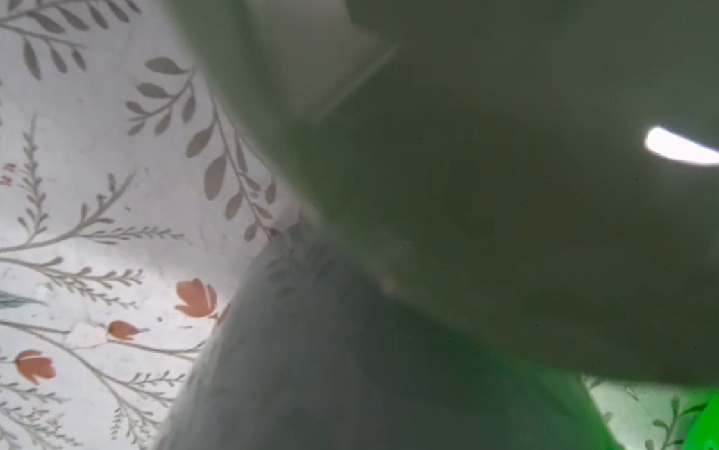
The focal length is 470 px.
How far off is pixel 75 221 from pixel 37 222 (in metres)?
0.010

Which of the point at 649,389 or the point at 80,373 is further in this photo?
the point at 80,373

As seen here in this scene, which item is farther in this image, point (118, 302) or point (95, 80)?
point (118, 302)

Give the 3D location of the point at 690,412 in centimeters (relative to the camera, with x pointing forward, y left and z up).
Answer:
(12.0, -9.3, -5.0)

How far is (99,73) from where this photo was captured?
0.114m

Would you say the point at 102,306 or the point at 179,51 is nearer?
the point at 179,51

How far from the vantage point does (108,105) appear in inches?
4.59

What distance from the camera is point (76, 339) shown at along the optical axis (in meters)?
0.146

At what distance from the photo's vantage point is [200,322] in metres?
0.139

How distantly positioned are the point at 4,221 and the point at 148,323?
0.141 ft

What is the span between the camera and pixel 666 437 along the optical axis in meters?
0.126

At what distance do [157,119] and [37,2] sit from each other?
31 millimetres

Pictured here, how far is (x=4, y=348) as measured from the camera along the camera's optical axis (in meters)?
0.150

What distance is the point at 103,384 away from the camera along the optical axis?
0.152 meters

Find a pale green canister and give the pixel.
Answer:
(539, 189)

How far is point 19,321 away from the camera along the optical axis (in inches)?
5.70

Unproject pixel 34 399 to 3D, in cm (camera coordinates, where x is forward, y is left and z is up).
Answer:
(15.7, 10.4, -5.3)
